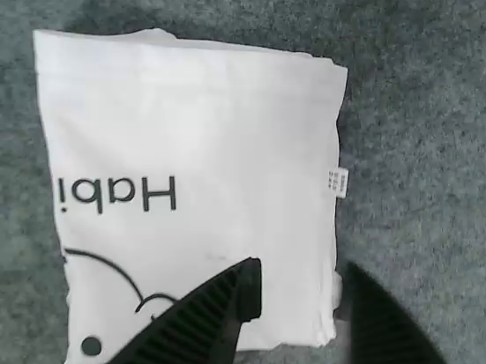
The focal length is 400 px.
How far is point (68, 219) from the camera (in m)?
0.20
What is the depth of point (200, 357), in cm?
9.0
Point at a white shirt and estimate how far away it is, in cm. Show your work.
Location: (194, 179)
Edges: (53, 199), (346, 173)
Size in the image = √((346 - 53)² + (199 - 173)²) = 294 px
Physical size ≈ 15.1 cm
Depth = focal length · physical size / size in the image = 400 · 15.1 / 294 = 20.5 cm
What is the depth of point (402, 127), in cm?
23.3
